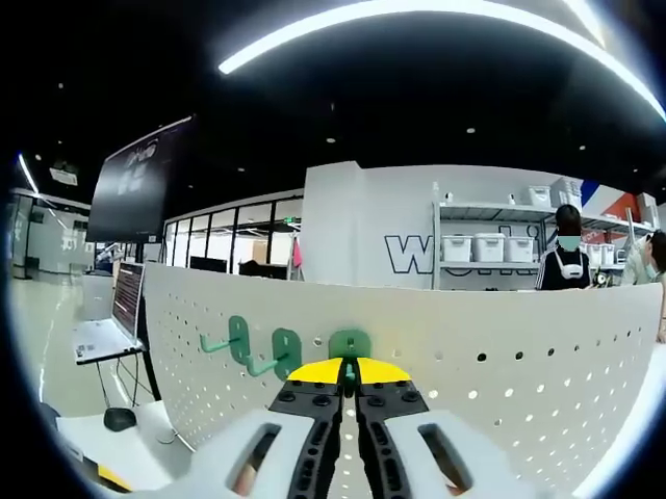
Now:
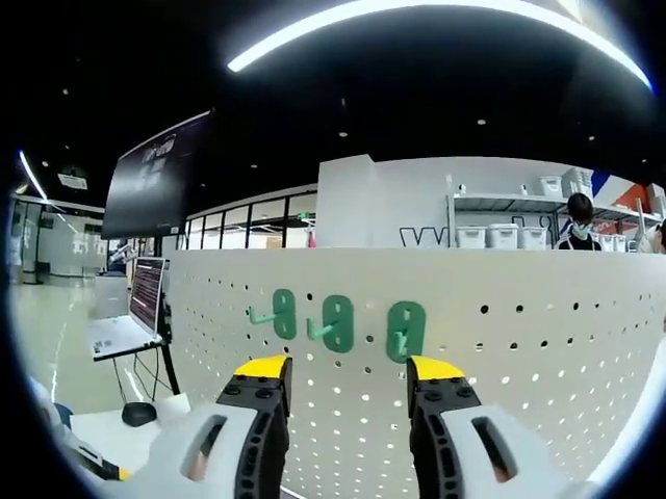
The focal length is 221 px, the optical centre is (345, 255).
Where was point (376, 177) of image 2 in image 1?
[362, 183]
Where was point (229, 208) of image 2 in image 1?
[216, 210]
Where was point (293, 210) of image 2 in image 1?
[280, 214]
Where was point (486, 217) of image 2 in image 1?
[472, 226]
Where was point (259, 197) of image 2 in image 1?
[246, 200]
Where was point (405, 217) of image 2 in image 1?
[390, 225]
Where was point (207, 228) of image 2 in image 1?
[194, 229]
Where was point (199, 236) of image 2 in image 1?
[185, 237]
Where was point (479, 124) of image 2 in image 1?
[468, 132]
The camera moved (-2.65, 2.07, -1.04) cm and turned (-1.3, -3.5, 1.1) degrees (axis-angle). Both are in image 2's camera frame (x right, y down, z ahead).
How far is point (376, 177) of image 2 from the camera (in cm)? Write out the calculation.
In image 1: (362, 183)
Lens distortion: small
With the camera's turn undone = (362, 183) rotated by (1.3, 3.5, -1.1) degrees = (374, 176)
Shift in x = 374 - 376 = -2 px, too small to triangulate
Depth ~ 275.1 cm
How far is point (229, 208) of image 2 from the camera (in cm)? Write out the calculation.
In image 1: (216, 210)
Lens distortion: too large to triangulate
Depth ~ 436.8 cm
